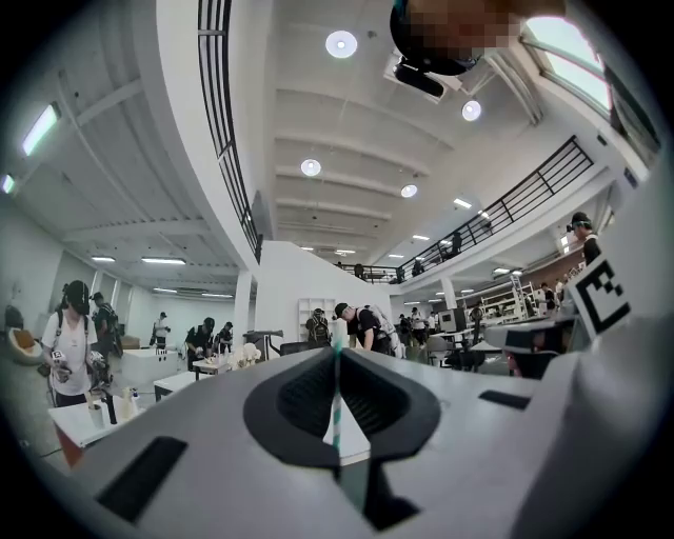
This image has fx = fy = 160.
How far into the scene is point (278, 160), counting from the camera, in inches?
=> 200.7 inches.
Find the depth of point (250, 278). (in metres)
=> It's roughly 3.463 metres from the lens.
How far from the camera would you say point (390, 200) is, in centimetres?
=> Somewhere near 746.2 centimetres.
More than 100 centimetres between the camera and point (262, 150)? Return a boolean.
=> True
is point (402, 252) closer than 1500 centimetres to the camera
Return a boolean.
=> True
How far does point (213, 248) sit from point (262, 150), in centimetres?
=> Around 278.3 centimetres.
